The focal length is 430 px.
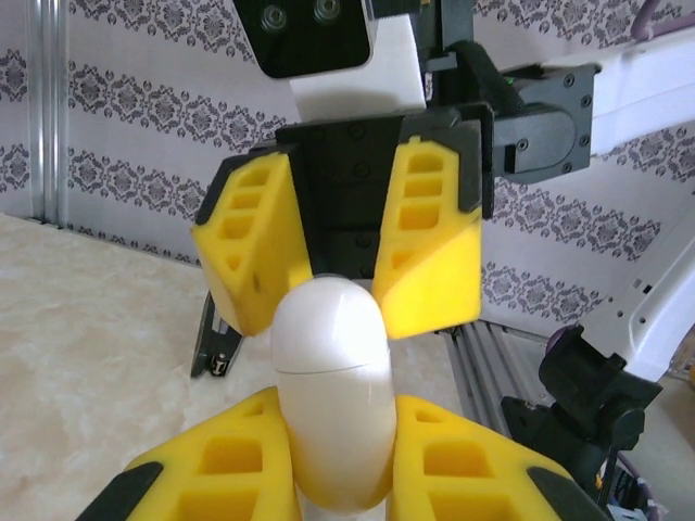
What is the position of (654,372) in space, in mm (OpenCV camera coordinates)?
(266, 92, 358)

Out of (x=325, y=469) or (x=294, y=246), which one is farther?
(x=294, y=246)

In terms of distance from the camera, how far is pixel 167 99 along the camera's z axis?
0.649m

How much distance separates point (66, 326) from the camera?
45.6cm

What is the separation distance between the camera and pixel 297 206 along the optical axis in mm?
154

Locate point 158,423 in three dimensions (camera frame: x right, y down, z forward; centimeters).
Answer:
(-16.0, 14.1, 37.3)

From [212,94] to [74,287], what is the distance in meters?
0.335

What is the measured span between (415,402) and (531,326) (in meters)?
0.720

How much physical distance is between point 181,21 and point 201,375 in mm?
498

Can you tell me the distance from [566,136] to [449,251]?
16.6 cm

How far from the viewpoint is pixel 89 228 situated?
74.3 cm

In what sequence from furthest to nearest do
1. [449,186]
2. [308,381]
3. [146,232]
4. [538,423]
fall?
[146,232]
[538,423]
[449,186]
[308,381]

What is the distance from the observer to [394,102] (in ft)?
0.538

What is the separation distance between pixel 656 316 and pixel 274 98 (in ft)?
1.776

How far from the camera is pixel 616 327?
36.9cm

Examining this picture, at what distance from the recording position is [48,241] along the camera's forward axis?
0.608 metres

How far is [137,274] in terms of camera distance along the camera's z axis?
59.2cm

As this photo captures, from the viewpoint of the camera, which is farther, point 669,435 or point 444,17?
point 669,435

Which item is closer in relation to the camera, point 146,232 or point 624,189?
point 624,189

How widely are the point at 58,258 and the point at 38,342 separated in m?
0.191

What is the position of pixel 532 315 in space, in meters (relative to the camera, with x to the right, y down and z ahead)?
(0.326, 0.087, 0.721)

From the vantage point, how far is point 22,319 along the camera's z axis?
44.9 cm

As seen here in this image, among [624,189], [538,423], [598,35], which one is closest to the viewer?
[538,423]
